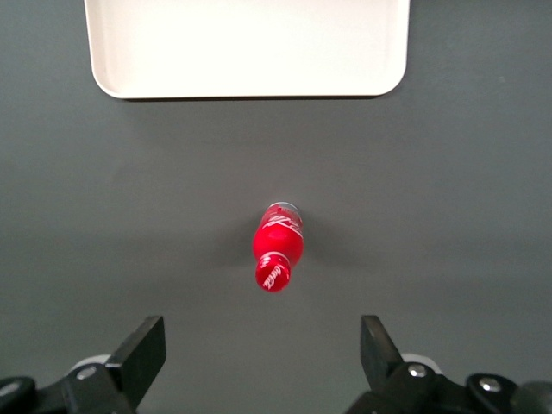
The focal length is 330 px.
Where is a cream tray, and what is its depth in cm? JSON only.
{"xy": [247, 47], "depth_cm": 40.5}
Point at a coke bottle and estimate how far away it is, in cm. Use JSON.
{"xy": [278, 247], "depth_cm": 30.7}
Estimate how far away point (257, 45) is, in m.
0.405
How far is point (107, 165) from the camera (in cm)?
43.9
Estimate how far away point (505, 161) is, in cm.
42.6
